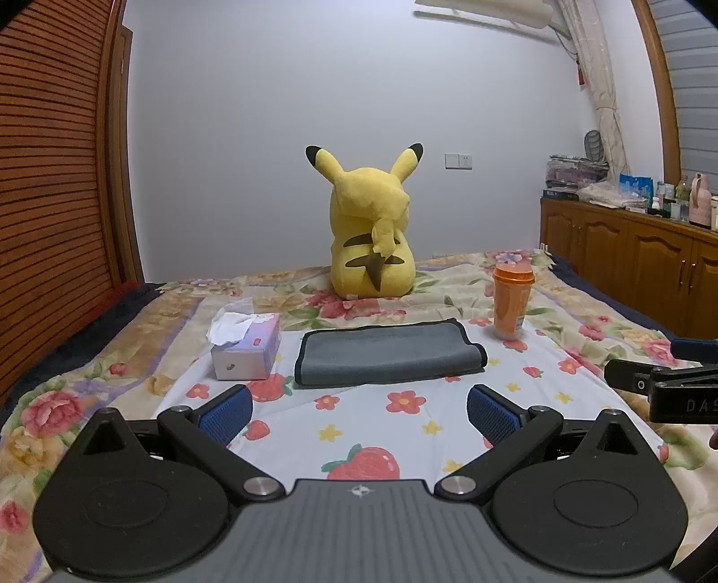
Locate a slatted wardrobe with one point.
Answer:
[50,180]

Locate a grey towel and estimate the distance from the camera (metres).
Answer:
(386,354), 0.530 metres

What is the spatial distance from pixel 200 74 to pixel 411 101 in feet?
4.021

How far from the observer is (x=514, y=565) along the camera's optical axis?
1.43 inches

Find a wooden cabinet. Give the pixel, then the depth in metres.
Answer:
(637,251), 1.093 metres

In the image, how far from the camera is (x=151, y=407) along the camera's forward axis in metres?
0.433

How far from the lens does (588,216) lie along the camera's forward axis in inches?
55.67

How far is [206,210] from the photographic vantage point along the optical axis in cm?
167.2

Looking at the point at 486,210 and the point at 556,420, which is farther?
the point at 486,210

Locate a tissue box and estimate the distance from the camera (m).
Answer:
(247, 345), 0.489 m

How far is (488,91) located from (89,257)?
2097 millimetres

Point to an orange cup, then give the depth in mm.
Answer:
[512,301], 564 mm

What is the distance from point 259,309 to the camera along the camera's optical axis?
2.847ft

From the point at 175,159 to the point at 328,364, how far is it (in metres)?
1.734

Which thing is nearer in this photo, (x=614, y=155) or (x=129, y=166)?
(x=614, y=155)

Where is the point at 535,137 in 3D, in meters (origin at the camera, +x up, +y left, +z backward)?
(1.080, -1.078, -1.681)

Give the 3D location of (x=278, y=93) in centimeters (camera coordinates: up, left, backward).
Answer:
(117.5, 45.4, -149.2)

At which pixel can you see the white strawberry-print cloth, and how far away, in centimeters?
[404, 426], 39.0 centimeters

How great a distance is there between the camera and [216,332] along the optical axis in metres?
0.497

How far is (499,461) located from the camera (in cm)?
6.7

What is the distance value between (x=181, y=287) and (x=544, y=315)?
41.49 inches

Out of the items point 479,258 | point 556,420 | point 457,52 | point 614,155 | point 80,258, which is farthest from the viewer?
point 457,52

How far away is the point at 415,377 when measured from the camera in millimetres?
490
